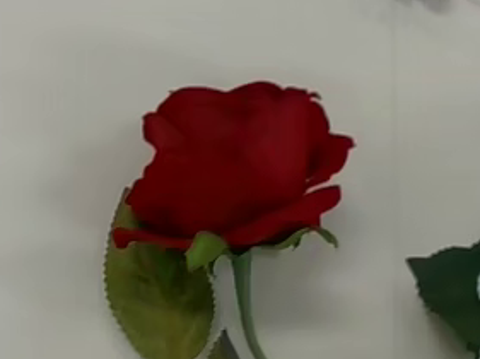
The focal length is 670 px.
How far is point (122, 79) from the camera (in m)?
0.298
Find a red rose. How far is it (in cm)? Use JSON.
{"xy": [258, 163], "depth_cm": 23.6}
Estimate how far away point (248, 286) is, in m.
0.292
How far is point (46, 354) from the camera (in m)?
0.266
